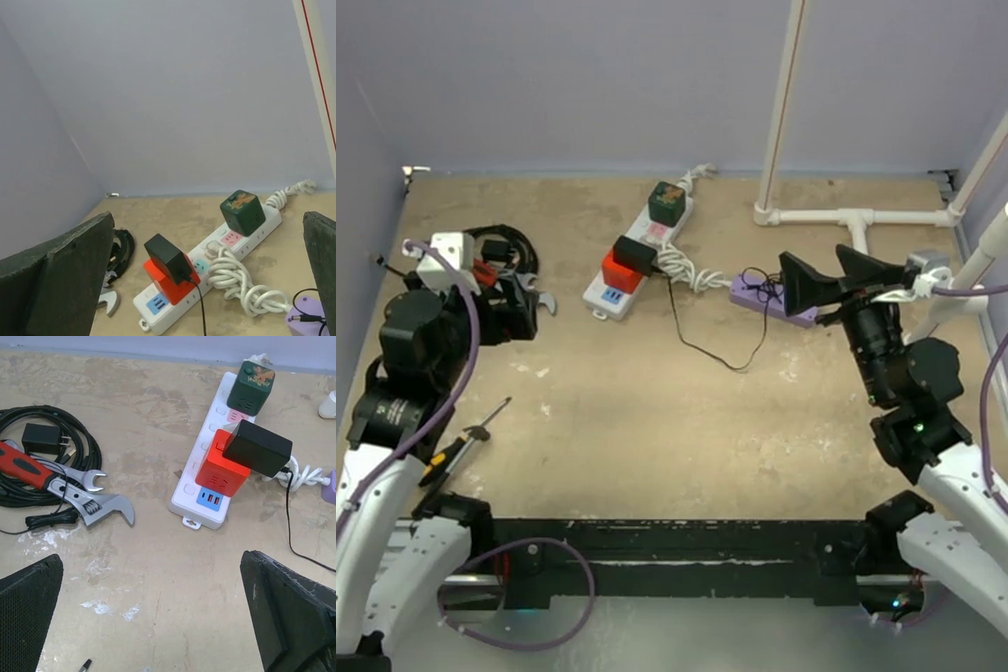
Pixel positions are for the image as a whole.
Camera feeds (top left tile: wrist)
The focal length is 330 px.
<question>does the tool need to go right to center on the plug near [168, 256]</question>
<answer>No</answer>
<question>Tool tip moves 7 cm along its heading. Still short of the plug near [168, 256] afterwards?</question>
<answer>Yes</answer>
